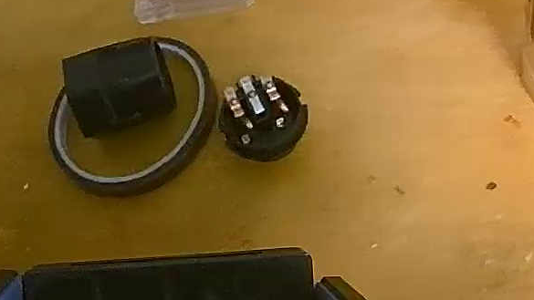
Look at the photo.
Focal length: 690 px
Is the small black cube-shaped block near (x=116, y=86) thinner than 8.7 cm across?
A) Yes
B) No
A
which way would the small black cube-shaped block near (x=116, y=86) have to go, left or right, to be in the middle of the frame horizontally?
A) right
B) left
A
